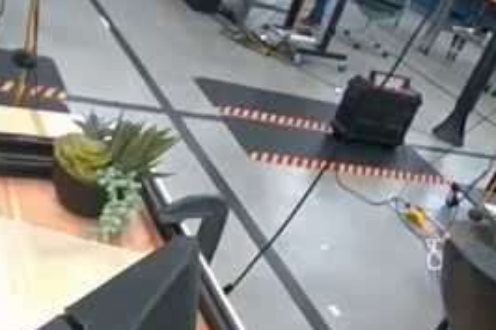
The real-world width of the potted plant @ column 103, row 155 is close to 11.0 cm.
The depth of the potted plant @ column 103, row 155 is 69.3 cm.
